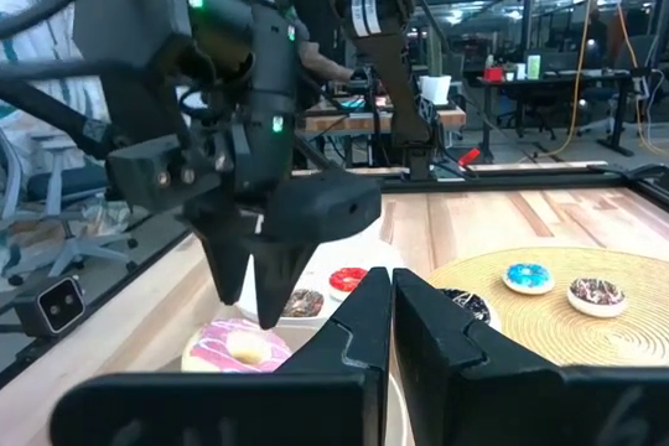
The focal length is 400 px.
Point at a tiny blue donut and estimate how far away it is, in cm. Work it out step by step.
Location: (527, 274)
Opposite edges: (507, 275), (549, 275)
Span in the image = 549 − 507 = 42 px
Physical span ≈ 4.2 cm
Depth = focal length × physical span / span in the image = 400 × 4.2 / 42 = 40.0 cm
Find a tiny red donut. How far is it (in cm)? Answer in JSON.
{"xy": [345, 279], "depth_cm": 43.4}
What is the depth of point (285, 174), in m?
0.265
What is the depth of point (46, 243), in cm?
229.9
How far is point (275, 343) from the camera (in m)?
0.315
